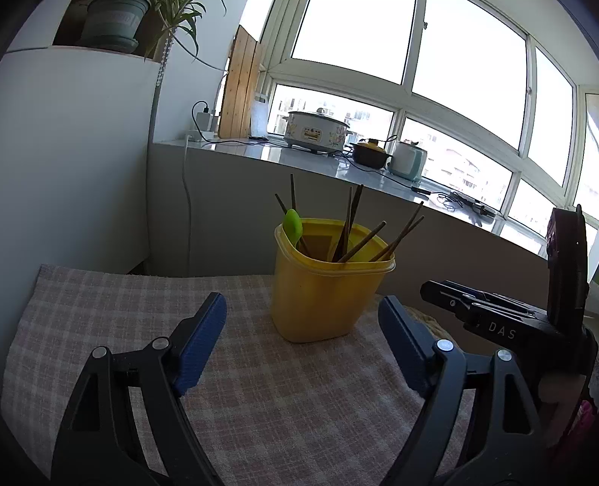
From the look of it, the green spoon located at (292, 226) is 280 mm from the camera.
Measured point to point, the green spoon located at (292, 226) and the checked cloth located at (148, 311) are 233 mm apart.
The photo places the yellow plastic container located at (326, 292) at a depth of 240 mm.
The checked cloth located at (148, 311) lies at roughly 265 mm from the camera.
Measured from the camera, the farther of the surface at (217, 103) and the surface at (108, 288) is the surface at (217, 103).
